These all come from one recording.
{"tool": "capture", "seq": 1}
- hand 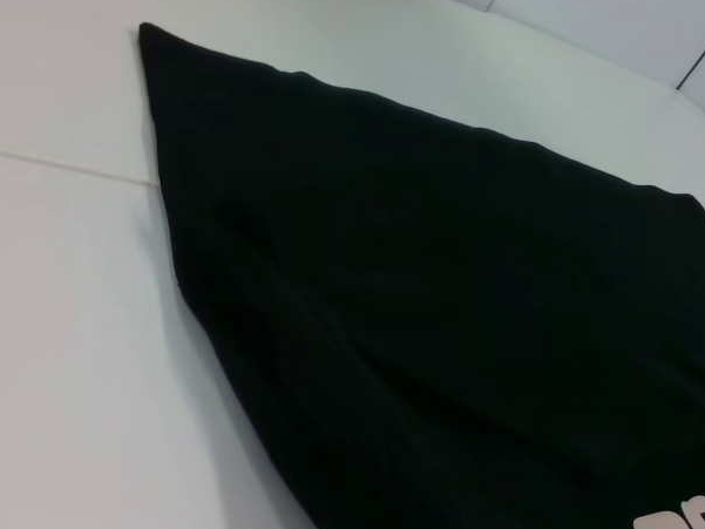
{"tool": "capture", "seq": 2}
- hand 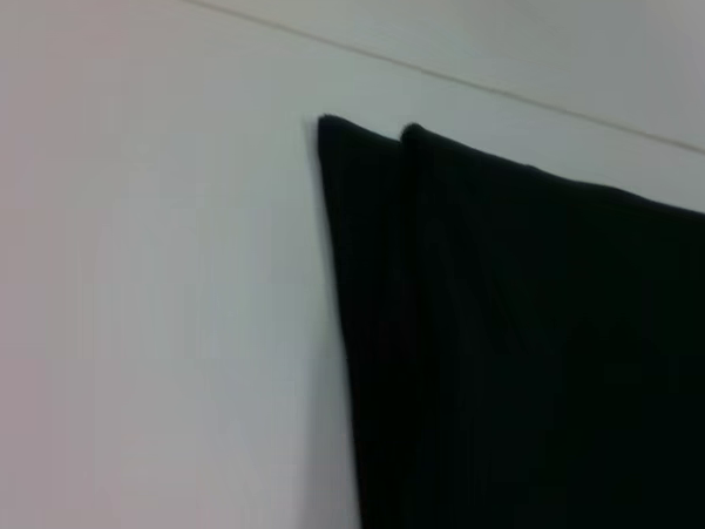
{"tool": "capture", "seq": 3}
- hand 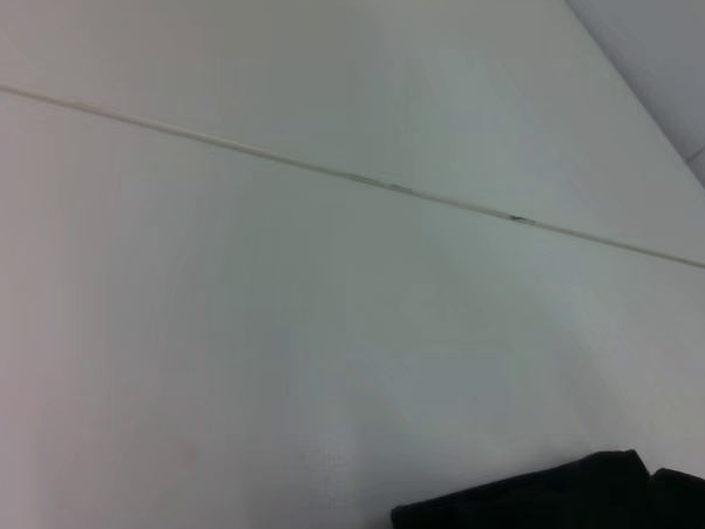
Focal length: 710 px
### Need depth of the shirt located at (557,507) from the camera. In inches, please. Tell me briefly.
Close to 11.6 inches.

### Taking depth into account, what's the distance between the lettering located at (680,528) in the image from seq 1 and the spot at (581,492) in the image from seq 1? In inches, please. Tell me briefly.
~2.0 inches

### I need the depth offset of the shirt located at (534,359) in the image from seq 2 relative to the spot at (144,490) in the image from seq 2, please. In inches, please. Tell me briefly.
by 3.5 inches

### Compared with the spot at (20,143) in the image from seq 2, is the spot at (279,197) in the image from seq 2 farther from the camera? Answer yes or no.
yes

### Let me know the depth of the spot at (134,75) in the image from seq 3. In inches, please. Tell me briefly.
Maybe 12.3 inches.

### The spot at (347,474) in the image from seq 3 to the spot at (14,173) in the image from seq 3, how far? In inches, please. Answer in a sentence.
I'd say 6.0 inches.

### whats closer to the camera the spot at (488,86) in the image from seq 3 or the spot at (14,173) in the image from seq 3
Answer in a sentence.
The spot at (14,173) in the image from seq 3 is the nearer one.

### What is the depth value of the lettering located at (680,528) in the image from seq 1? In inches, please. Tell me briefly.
Depth: 12.3 inches.

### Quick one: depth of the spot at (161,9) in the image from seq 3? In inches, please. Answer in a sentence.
I'd say 14.0 inches.

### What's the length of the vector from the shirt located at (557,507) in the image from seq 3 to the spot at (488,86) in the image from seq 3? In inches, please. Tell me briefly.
Looks like 15.0 inches.

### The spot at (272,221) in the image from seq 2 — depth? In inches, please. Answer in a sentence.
The spot at (272,221) in the image from seq 2 sits about 10.4 inches away.

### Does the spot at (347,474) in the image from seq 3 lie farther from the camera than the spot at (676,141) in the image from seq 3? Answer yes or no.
no

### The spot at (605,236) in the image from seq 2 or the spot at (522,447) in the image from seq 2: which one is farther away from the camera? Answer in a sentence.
I'd go with the spot at (605,236) in the image from seq 2.

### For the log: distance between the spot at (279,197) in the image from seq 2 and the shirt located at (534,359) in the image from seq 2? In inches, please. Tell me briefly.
Close to 4.6 inches.

